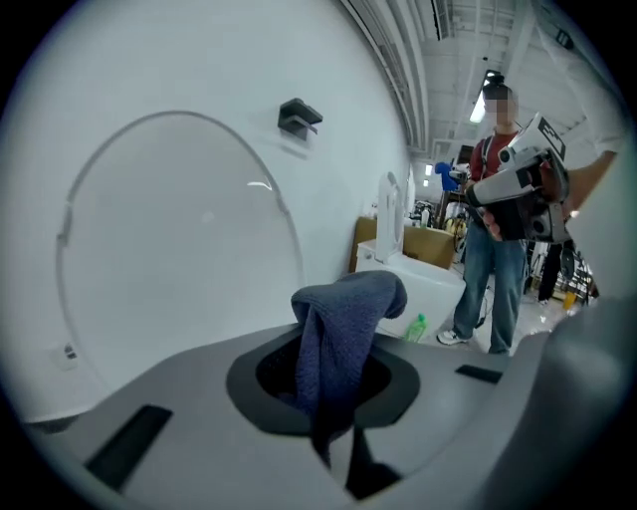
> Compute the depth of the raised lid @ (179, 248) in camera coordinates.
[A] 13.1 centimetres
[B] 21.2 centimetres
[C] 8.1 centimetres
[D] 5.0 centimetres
[A] 13.1 centimetres
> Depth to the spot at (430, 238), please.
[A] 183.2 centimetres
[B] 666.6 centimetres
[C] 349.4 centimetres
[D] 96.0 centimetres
[D] 96.0 centimetres
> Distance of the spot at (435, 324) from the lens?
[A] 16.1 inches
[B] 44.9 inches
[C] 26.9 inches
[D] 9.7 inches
[C] 26.9 inches
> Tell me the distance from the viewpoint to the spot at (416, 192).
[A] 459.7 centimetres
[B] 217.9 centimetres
[A] 459.7 centimetres
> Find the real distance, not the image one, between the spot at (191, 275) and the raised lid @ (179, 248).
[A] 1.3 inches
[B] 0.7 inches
[A] 1.3 inches
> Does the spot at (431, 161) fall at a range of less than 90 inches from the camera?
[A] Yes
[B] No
[B] No
